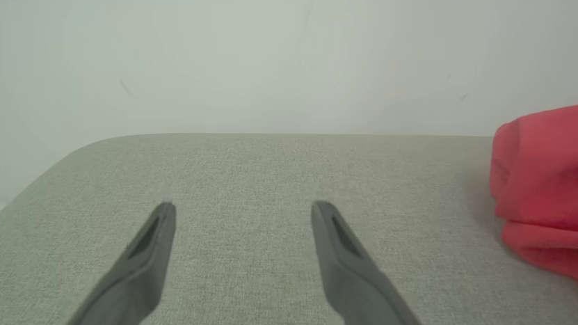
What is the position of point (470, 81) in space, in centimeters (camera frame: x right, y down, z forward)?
(29.0, -12.8, 60.6)

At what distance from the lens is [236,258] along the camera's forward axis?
245 millimetres

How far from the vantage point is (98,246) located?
25.3 cm

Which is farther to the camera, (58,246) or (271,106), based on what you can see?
(271,106)

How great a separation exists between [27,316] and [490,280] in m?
0.318

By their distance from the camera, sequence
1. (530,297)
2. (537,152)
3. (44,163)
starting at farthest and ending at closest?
(44,163) > (537,152) > (530,297)

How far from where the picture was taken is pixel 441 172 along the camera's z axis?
0.362 m

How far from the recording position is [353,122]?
630mm

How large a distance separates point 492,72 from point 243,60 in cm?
39.8

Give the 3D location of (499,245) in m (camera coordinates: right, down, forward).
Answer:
(0.156, 0.063, 0.268)

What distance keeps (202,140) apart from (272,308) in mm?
281

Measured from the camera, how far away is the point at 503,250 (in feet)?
0.862

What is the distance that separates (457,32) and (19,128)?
2.625 feet

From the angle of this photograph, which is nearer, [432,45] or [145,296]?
[145,296]

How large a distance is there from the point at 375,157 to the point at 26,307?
0.352 metres

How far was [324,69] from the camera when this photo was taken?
58.9 centimetres

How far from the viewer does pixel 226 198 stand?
310 mm

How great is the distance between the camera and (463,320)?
0.212m

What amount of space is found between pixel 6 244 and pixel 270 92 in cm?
44.8

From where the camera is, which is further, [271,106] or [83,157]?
[271,106]

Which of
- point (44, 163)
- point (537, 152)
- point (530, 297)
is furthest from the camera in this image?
point (44, 163)

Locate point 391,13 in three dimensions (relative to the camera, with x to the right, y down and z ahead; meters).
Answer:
(0.151, -0.221, 0.557)

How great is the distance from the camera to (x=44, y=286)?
21.9 centimetres
